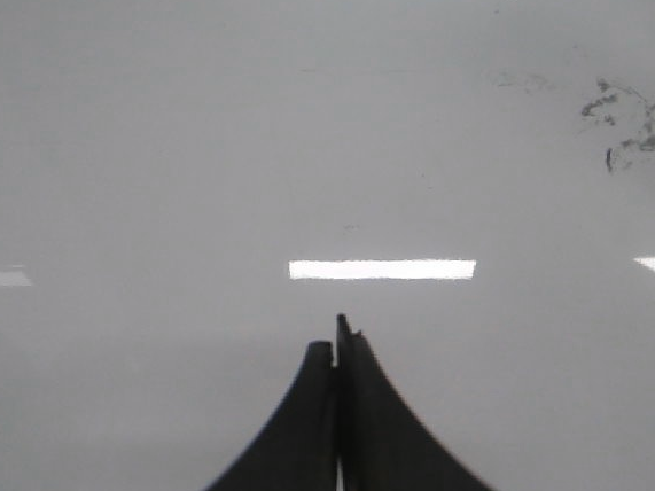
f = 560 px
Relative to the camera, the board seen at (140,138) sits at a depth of 0.346 m.
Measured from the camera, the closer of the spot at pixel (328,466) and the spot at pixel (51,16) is the spot at pixel (328,466).
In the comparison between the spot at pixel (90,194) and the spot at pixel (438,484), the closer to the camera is the spot at pixel (438,484).
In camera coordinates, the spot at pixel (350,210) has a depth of 0.336 m.
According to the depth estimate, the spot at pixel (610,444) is 0.315 m from the camera.
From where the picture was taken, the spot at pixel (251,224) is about 0.337 m away.
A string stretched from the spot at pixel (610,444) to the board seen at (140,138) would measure 0.323 m.
